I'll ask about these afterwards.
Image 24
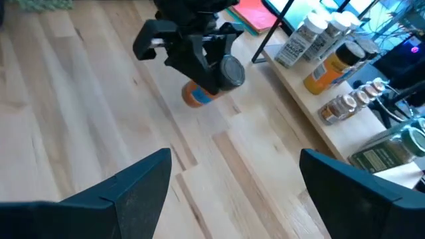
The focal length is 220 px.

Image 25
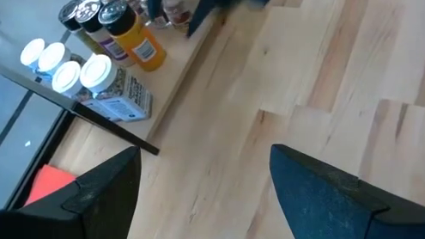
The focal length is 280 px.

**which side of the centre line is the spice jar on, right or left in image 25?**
Left.

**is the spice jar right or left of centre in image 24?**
Right.

